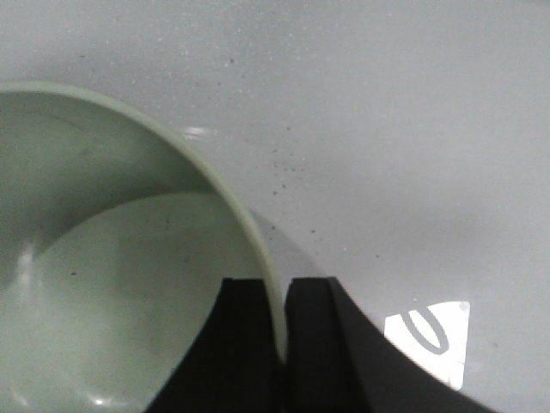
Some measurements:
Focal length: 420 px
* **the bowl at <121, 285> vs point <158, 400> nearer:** Point <158, 400>.
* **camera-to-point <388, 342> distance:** 8.5cm.
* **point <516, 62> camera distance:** 14.6cm.
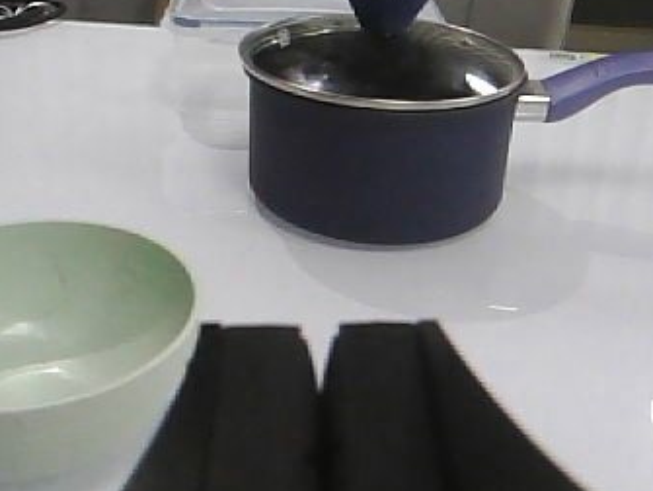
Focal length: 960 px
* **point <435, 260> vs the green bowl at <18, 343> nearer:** The green bowl at <18, 343>.
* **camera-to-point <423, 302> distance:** 50.4cm.
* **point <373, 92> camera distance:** 52.4cm.
